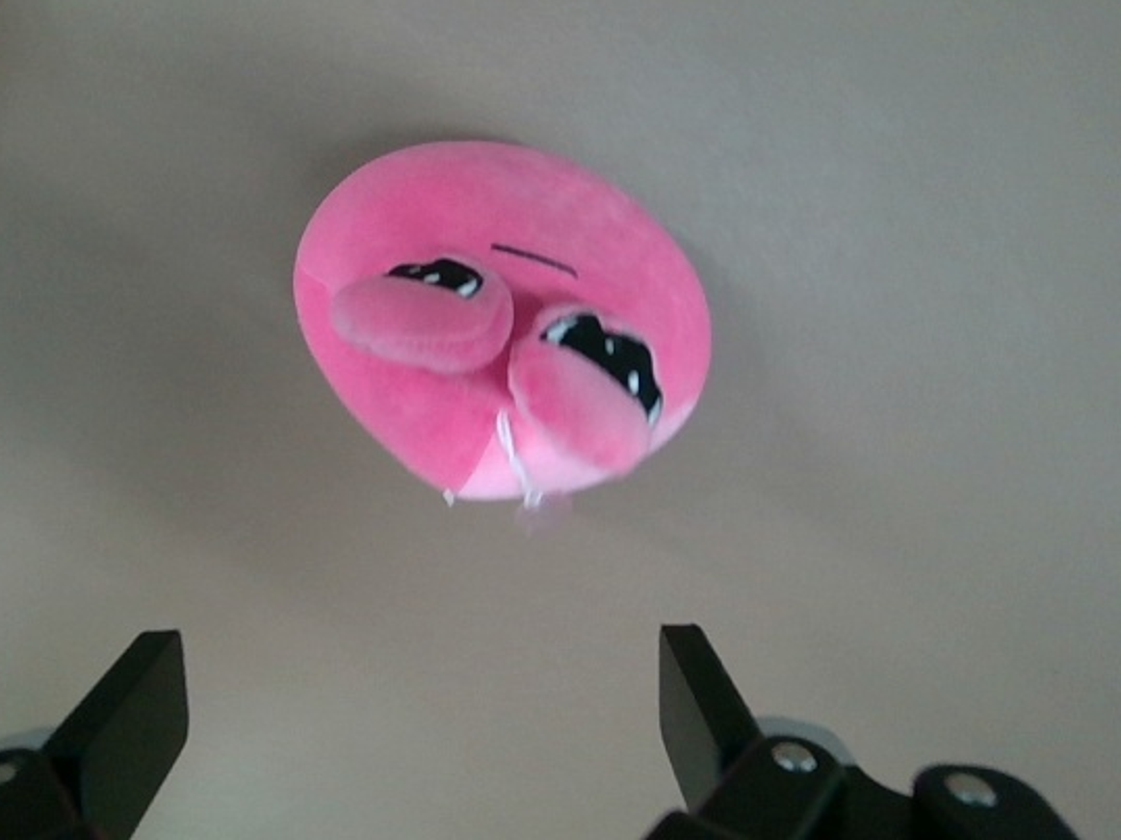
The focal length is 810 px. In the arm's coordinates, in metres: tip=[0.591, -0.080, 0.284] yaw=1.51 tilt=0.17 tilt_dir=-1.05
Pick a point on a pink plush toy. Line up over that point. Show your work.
Pink plush toy: pixel (506, 319)
Going straight down, the gripper lands at: (496, 434)
Error right in the picture ~ 0.005 m
Error up in the picture ~ 0.045 m
Picture right, in the arm's axes = (cos(yaw), sin(yaw)) = (cos(1.51), sin(1.51)) = (0.061, 0.998)
Picture up, in the arm's axes = (-sin(yaw), cos(yaw)) = (-0.998, 0.061)
Move = error right * picture right + error up * picture up = 0.005 * (0.061, 0.998) + 0.045 * (-0.998, 0.061) = (-0.045, 0.008) m
Goal = tip + move = (0.591, -0.080) + (-0.045, 0.008) = (0.546, -0.072) m
Length of the move = sqrt((-0.045)**2 + 0.008**2) = 0.046 m
Lined up already (within 0.02 m)? 0.046 >= 0.02, so no
